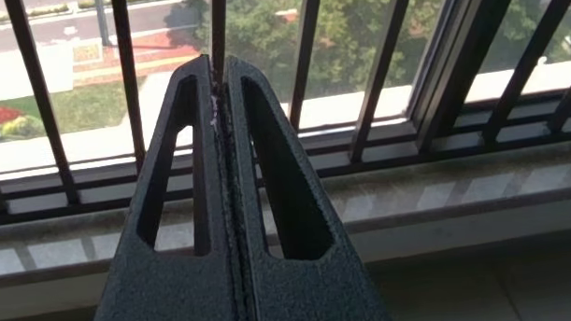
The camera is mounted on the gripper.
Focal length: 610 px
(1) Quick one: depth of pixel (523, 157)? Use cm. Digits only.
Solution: 130
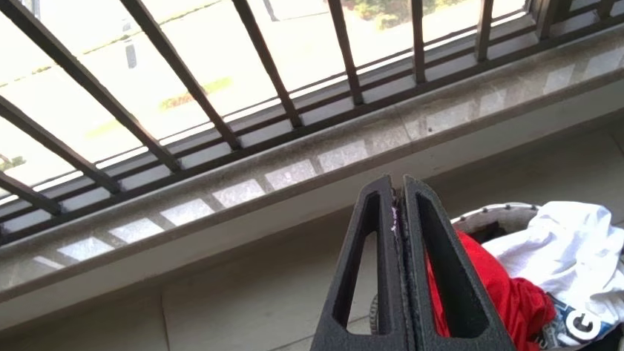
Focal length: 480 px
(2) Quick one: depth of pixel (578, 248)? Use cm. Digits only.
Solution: 72
